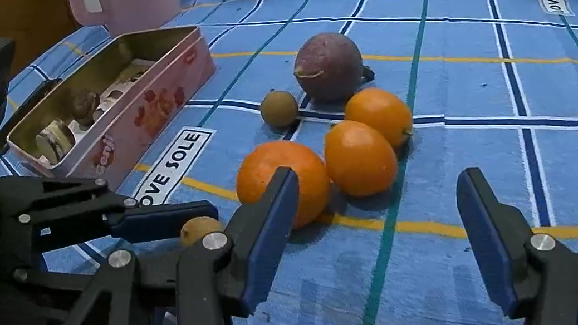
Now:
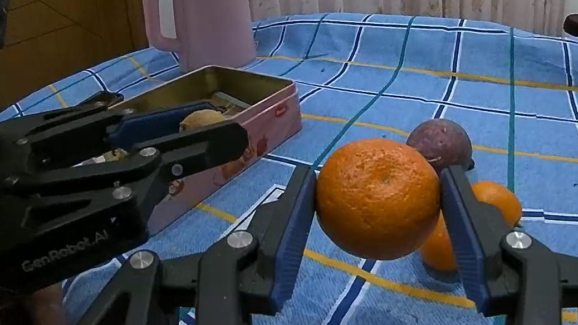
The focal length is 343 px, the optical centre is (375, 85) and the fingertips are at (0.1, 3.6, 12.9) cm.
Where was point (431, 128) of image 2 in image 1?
[314, 42]
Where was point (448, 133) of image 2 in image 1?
[329, 45]
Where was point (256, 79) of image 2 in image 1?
[168, 35]
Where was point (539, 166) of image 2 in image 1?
[445, 70]
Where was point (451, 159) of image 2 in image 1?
[335, 72]
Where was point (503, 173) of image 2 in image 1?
[405, 81]
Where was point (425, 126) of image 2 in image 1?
[309, 42]
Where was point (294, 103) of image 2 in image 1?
[202, 47]
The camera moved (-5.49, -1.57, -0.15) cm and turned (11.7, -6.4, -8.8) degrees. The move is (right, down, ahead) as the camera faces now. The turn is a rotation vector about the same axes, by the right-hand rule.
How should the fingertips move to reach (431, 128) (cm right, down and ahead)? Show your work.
Match in image 1: (314, 42)
Lens distortion: small
Without the rotation = (314, 42) rotated by (-11.7, 6.4, 8.8) degrees = (355, 106)
Parallax in x = 355 - 431 = -76 px
Pixels from centre = 355 - 375 = -20 px
Depth = (focal length * move right - pixels from centre * move ahead) / parallax = (343 * (-5.49) - (-20) * (-0.15)) / (-76) = (-1883.07 - 3) / (-76) = -1886.07 / (-76) = 24.8 cm
Right of the camera = (x - centre x) * depth / focal length = (431 - 375) * 24.8 / 343 = 4.0 cm
Down from the camera = (y - centre y) * depth / focal length = (128 - 85) * 24.8 / 343 = 3.1 cm
Offset = (right, down, depth) - fingertips = (4.0, 3.1, 24.8) - (0.1, 3.6, 12.9) = (3.9, -0.5, 11.9) cm
If I closed now, would that point be between the fingertips? no
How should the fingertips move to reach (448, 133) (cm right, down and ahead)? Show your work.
Match in image 1: (329, 45)
Lens distortion: small
Without the rotation = (329, 45) rotated by (-11.7, 6.4, 8.8) degrees = (369, 112)
Parallax in x = 369 - 448 = -79 px
Pixels from centre = 369 - 375 = -6 px
Depth = (focal length * move right - pixels from centre * move ahead) / parallax = (343 * (-5.49) - (-6) * (-0.15)) / (-79) = (-1883.07 - 0.9) / (-79) = -1883.97 / (-79) = 23.8 cm
Right of the camera ≈ 5.2 cm
Down from the camera ≈ 3.4 cm
Offset = (right, down, depth) - fingertips = (5.2, 3.4, 23.8) - (0.1, 3.6, 12.9) = (5.1, -0.2, 10.9) cm
If I closed now, would that point be between the fingertips? no
